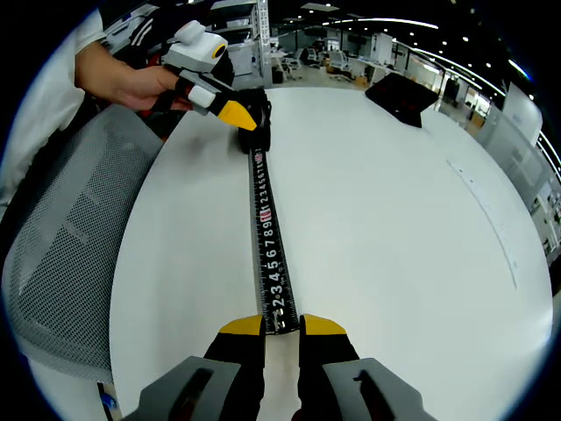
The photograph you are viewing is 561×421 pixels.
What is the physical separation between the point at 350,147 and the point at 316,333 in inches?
10.16

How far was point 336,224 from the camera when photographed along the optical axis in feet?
0.58

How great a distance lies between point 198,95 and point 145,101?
9.6 centimetres

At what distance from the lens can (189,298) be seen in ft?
0.45

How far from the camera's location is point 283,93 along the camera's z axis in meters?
0.43

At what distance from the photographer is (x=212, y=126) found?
321 mm

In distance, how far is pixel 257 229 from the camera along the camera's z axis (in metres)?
0.17

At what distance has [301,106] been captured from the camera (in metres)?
0.36

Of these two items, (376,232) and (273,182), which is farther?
(273,182)

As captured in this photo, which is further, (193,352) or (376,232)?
(376,232)

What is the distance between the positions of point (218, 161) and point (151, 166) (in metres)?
0.18

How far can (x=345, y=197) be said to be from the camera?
197 millimetres

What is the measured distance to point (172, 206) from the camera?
7.83 inches

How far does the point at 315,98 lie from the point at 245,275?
45.0 cm

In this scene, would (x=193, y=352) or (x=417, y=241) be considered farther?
(x=417, y=241)

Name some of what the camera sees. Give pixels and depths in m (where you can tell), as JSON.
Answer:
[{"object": "blade", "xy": [266, 255], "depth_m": 0.146}, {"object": "grey mesh chair", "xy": [69, 255]}, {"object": "case", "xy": [257, 114], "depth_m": 0.216}]

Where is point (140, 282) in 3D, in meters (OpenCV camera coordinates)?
(-0.148, 0.063, 0.142)

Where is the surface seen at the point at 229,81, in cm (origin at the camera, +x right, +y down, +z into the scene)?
(-31.7, -81.8, 81.1)
